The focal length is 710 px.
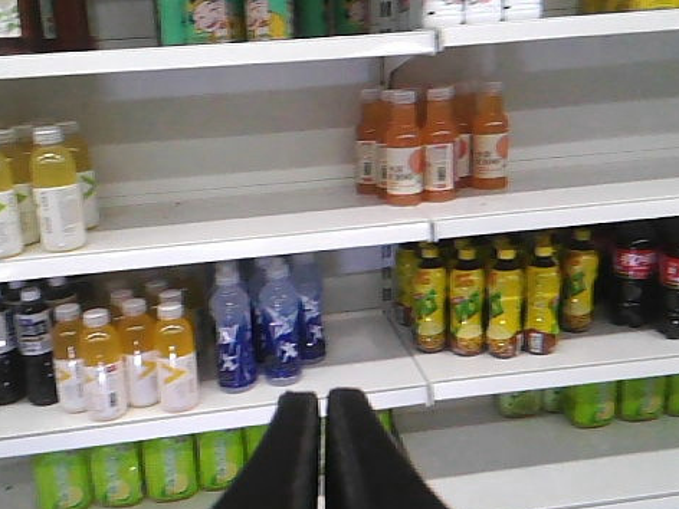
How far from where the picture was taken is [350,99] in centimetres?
138.3

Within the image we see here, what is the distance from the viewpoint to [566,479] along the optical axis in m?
1.385

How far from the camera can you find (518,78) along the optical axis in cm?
142.0

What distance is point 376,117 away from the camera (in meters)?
1.279

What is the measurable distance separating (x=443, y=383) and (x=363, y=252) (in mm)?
354

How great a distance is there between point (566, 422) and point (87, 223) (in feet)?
3.531

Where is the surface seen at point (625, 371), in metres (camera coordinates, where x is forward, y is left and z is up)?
(1.302, -0.513, -0.212)

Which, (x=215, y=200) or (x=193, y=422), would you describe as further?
(x=215, y=200)

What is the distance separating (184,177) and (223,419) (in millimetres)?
476

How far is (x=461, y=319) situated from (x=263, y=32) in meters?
0.615

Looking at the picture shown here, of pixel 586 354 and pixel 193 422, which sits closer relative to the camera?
pixel 193 422

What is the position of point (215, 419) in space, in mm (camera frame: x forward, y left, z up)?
(1191, 210, -279)

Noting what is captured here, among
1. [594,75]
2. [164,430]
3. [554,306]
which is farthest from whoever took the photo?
[594,75]

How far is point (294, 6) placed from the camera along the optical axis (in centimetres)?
119.0

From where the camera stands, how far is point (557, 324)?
4.367 ft

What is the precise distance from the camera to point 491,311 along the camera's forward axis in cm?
131.0

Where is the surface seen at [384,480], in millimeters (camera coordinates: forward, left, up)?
(87, -5, -28)

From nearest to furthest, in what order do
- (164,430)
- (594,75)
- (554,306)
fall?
(164,430), (554,306), (594,75)

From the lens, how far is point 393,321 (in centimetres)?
148.6

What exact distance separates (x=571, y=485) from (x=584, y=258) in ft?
1.426

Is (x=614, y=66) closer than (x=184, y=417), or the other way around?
(x=184, y=417)

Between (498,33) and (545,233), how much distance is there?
412 mm

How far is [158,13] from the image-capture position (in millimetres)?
1104
